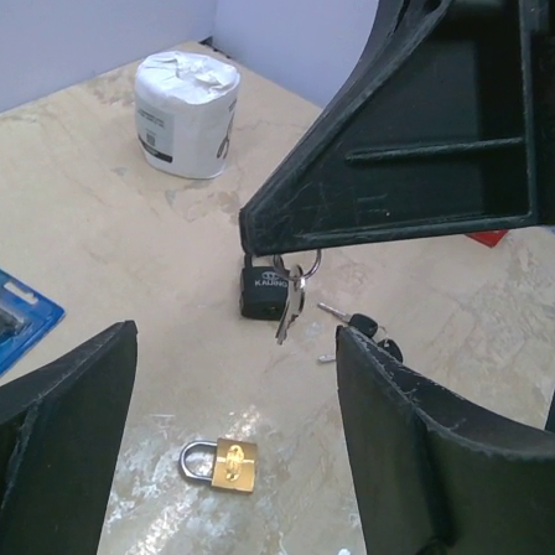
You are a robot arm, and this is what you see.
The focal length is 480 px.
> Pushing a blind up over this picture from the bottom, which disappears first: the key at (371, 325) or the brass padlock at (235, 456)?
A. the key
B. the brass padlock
B
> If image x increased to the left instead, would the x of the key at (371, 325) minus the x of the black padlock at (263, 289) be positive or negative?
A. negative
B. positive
A
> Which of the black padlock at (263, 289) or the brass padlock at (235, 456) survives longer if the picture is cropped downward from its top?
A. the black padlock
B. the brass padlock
B
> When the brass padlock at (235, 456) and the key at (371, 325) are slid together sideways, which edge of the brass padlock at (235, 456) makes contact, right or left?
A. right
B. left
A
